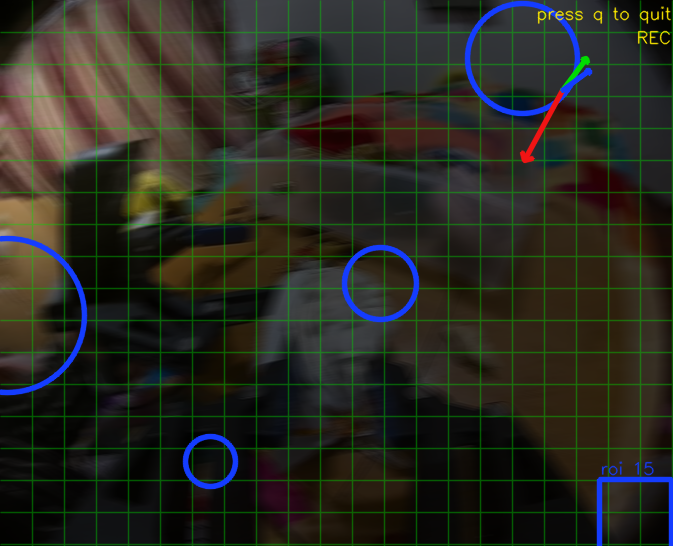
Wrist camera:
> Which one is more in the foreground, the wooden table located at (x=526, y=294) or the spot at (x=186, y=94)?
the wooden table located at (x=526, y=294)
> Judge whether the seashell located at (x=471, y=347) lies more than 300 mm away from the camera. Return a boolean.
false
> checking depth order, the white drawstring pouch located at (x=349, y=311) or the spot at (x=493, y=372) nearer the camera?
the white drawstring pouch located at (x=349, y=311)
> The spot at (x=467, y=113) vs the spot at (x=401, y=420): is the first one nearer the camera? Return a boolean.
false
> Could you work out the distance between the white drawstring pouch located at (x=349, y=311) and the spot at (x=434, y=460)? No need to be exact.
64 mm
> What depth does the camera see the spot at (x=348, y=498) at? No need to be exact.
99 mm
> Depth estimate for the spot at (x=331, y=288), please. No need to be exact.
112 mm
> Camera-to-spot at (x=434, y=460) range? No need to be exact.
49 mm
